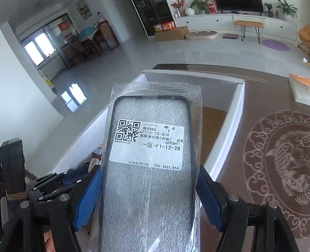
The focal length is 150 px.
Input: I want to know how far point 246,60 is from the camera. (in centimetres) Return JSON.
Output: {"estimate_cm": 147}
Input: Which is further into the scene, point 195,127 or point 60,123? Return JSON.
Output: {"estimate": "point 60,123"}
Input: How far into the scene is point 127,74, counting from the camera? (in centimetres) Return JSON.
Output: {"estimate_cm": 222}
